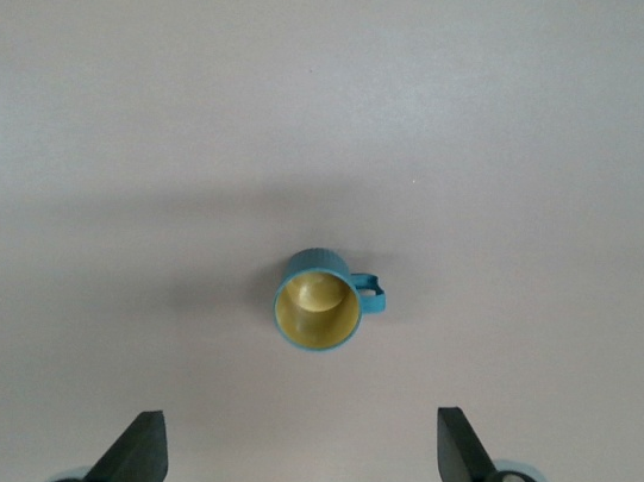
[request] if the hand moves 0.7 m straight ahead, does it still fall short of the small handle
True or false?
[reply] False.
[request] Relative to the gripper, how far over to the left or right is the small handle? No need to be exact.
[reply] Right: 0.05 m.
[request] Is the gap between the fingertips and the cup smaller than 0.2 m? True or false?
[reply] False.
